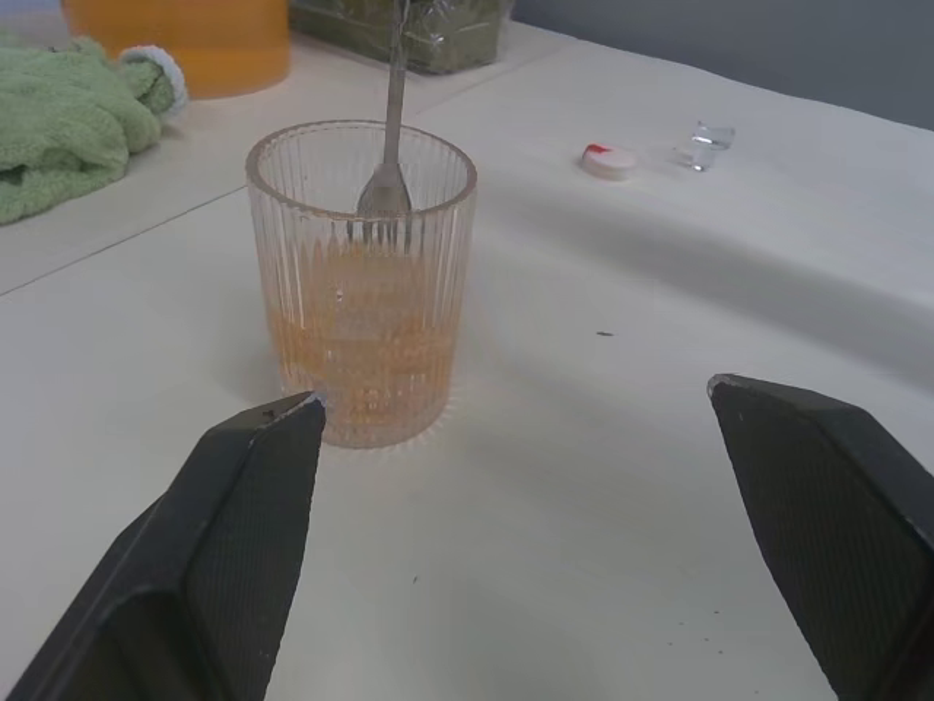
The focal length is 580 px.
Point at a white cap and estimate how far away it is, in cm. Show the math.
Pixel: (604, 161)
Edges: (581, 157), (633, 166)
Span in the image = √((633 - 581)² + (166 - 157)²) = 53 px
Physical span ≈ 3.6 cm
Distance = focal length × physical span / span in the image = 580 × 3.6 / 53 = 39.4 cm
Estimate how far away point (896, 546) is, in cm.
6.0
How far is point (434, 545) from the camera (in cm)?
17.8
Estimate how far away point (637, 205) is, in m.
0.370
